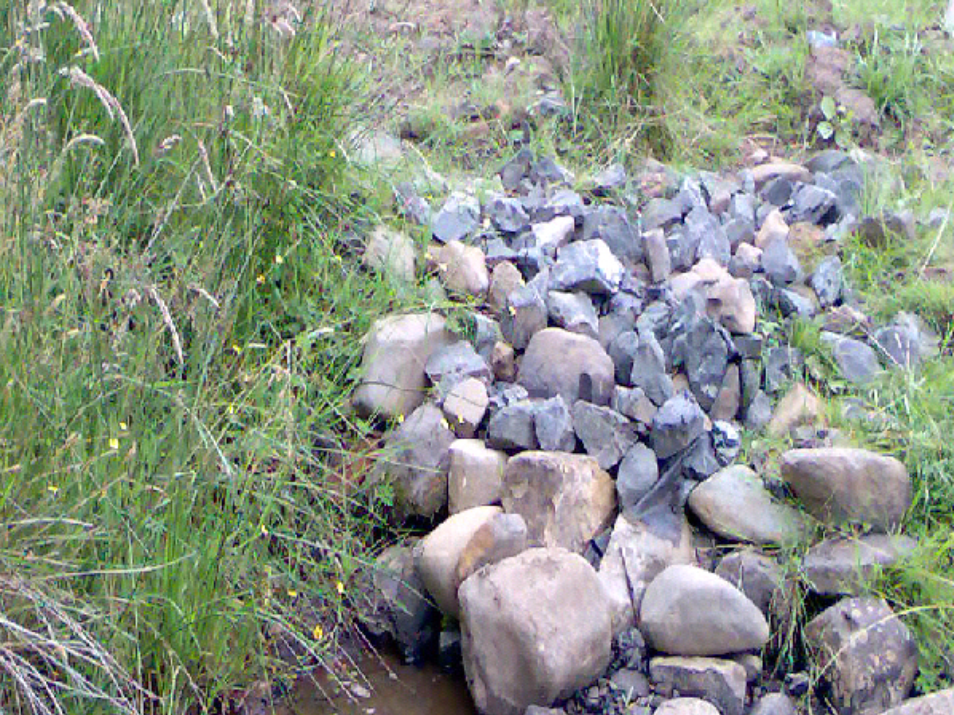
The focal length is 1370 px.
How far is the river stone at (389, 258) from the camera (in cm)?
416.0
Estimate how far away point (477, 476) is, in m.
3.77
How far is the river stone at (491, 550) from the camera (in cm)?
356.1
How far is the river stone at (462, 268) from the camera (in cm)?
417.2
